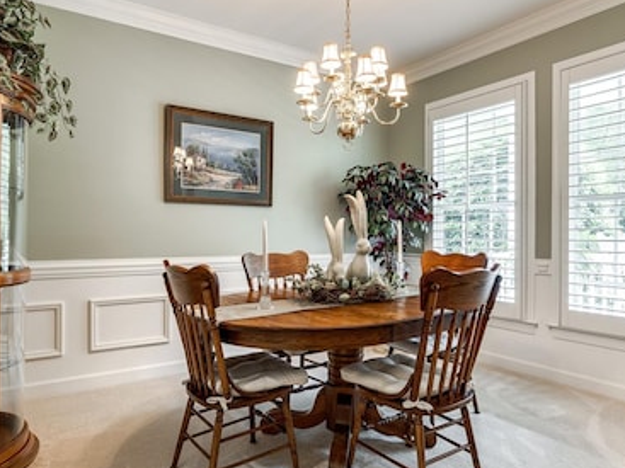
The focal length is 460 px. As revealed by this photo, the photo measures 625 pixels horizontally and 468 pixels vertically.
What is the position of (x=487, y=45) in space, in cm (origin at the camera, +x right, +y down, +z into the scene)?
(152, -165, 405)

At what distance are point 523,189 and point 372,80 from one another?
1.90m

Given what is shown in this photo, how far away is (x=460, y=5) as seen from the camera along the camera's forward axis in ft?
11.5

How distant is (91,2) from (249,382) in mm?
2945

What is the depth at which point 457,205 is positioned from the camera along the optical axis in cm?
433

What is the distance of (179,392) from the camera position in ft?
10.7

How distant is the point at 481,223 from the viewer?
4.13 metres

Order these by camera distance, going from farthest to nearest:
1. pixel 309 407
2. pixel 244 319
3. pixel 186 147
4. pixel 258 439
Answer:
pixel 186 147 > pixel 309 407 > pixel 258 439 > pixel 244 319

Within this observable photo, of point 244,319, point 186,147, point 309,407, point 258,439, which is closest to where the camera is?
point 244,319

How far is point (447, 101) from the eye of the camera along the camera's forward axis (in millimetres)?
4415

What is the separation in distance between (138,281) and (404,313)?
7.36ft

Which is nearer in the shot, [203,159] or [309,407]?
[309,407]

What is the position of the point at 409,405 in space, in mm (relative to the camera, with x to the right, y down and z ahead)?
(401, 718, 1948)

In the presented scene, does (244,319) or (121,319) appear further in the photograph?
(121,319)

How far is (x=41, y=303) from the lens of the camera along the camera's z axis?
10.3 feet

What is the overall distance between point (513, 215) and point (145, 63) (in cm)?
321

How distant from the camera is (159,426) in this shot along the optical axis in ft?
8.84

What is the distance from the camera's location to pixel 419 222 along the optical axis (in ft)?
14.5

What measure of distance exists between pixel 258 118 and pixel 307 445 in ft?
9.05

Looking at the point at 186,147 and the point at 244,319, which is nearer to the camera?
the point at 244,319

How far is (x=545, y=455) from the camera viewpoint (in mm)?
2412

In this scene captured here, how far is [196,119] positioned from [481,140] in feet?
8.12

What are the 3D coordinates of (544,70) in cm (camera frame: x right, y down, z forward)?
(181, -129, 368)
